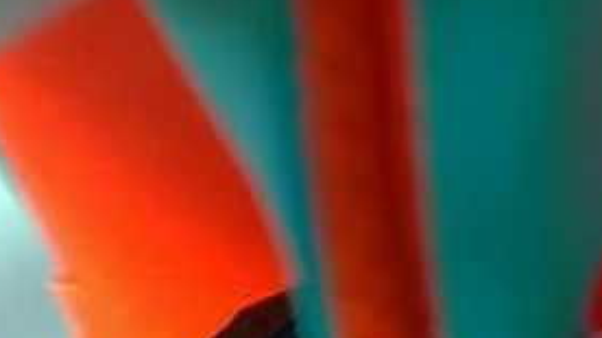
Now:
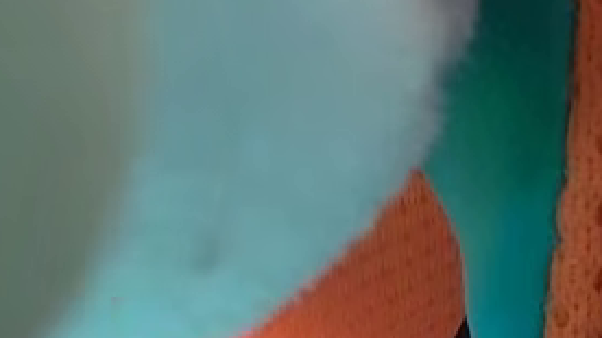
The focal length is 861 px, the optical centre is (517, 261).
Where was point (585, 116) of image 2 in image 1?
moved
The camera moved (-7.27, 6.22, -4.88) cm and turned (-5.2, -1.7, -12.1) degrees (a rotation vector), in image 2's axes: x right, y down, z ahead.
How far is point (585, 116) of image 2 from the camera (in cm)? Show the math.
Same point in image 1: it moved, so can't triangulate
Depth ~ 6.2 cm
